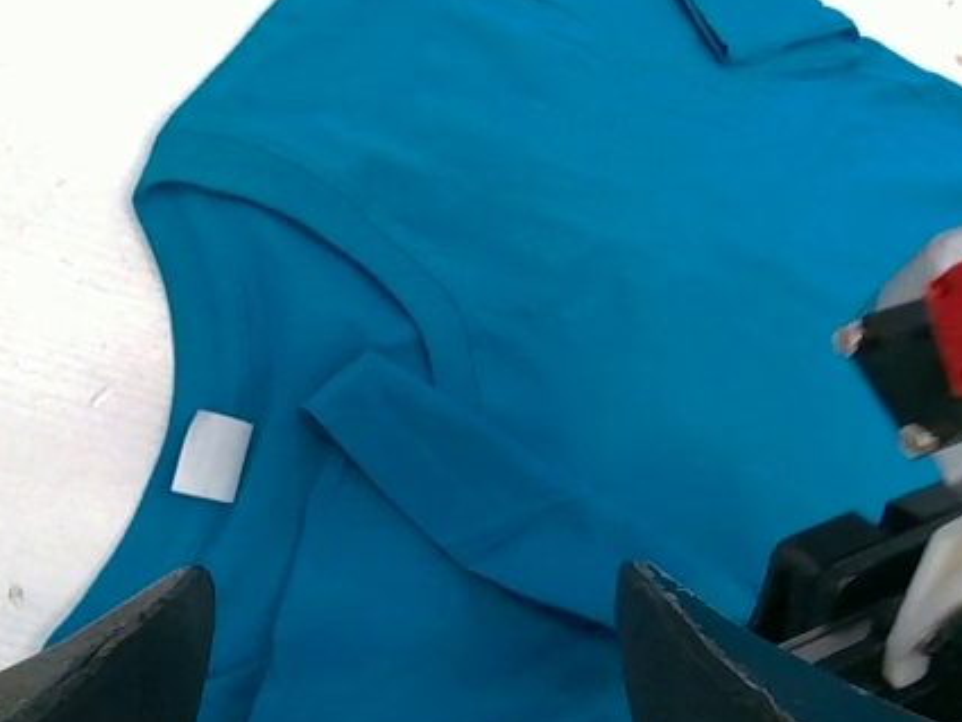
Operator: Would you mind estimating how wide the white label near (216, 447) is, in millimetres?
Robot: 19 mm
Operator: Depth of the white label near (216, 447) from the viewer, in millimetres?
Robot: 271 mm
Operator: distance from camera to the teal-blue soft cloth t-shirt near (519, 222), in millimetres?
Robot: 313 mm
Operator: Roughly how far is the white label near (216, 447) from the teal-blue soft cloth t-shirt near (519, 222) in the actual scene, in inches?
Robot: 5.2 in
